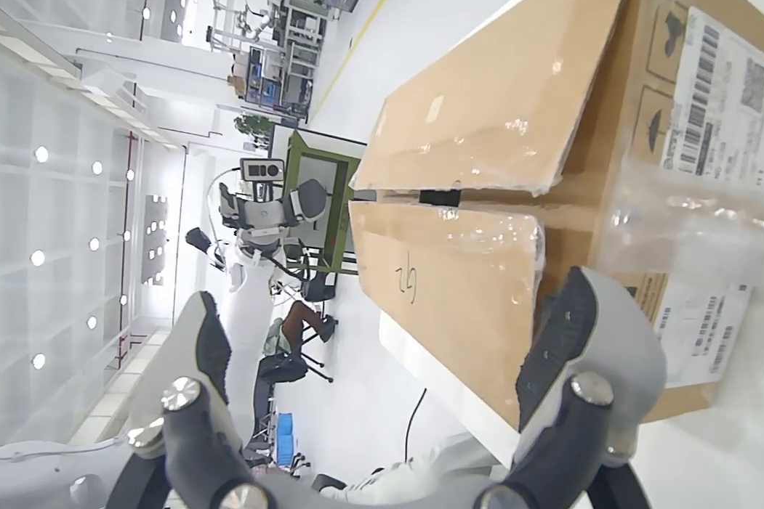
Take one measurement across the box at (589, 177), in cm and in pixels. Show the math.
True size: about 26.6 cm
Edge pixels: (450, 51), (742, 316)
Apparent size = sqrt((742 - 450)^2 + (316 - 51)^2) = 394 px
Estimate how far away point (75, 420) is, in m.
4.653
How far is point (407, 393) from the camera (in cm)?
207.9
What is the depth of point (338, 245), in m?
2.065
